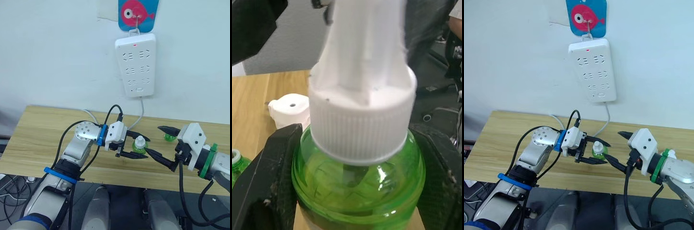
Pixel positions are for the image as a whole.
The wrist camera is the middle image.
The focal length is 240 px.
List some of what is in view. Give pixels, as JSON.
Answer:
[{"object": "new bottle", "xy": [358, 180]}]

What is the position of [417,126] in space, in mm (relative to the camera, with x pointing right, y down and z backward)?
(24, 4, -82)

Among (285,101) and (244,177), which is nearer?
(244,177)

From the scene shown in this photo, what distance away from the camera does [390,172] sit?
0.065 m

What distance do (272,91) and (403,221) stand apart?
1.432 ft

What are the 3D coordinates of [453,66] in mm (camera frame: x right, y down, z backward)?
(418, -192, -946)

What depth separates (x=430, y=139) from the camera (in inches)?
2.94

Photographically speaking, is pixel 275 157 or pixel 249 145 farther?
pixel 249 145

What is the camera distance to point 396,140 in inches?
2.43

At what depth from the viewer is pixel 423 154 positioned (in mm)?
74

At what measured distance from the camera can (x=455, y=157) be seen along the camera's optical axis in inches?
2.68

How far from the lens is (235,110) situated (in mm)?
412

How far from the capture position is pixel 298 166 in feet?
0.224

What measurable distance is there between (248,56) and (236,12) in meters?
0.018

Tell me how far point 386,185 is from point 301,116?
28.7 cm

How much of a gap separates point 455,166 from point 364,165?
26mm

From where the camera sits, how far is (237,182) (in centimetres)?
6.0

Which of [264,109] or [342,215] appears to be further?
[264,109]
